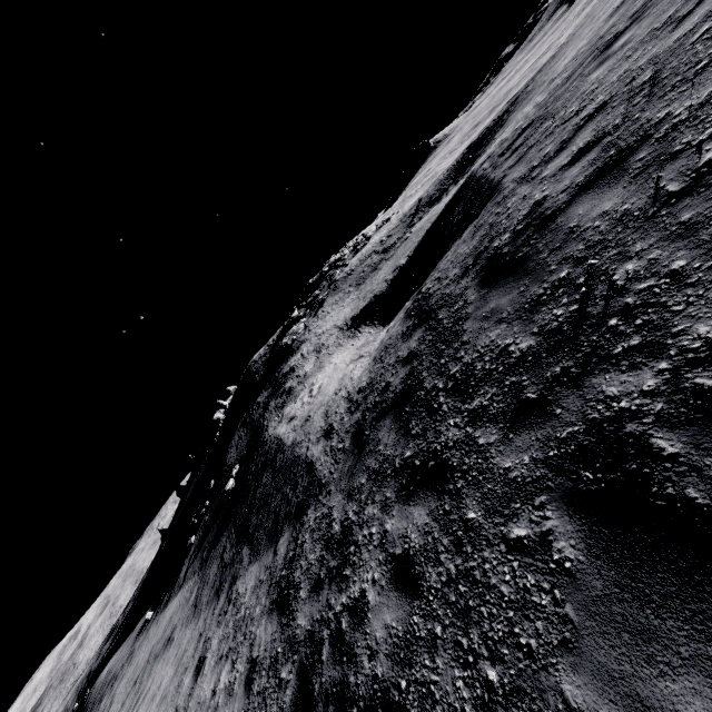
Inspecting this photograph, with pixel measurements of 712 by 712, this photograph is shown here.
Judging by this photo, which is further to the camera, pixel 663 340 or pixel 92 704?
pixel 92 704

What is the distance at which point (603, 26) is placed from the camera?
9289mm

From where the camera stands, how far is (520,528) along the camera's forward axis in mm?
2602

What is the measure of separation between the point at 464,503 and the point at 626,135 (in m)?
4.60

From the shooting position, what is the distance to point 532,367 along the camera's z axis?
3.43 m

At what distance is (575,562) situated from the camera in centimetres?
212

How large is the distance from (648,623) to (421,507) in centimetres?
236

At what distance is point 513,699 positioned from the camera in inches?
80.2

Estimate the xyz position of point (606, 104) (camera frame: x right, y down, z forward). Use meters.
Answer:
(3.68, -3.70, 5.23)

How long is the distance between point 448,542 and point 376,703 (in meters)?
1.39

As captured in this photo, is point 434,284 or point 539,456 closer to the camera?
point 539,456

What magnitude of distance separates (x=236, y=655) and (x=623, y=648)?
7390 millimetres

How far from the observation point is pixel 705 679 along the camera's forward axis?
143cm

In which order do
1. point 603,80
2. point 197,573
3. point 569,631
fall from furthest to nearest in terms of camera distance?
point 197,573
point 603,80
point 569,631

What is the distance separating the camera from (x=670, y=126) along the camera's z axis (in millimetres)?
3518

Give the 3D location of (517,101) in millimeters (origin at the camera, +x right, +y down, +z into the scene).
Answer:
(7666, -12039, 16859)

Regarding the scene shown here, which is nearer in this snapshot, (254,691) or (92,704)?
(254,691)

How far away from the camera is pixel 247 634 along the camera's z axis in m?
6.81

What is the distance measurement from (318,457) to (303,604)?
12.5ft

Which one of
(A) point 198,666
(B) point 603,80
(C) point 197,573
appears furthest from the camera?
(C) point 197,573

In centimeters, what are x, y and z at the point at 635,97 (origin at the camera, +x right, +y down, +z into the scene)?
(357, -330, 454)

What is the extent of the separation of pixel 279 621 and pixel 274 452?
8.82 meters

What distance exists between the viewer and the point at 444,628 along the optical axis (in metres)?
2.75
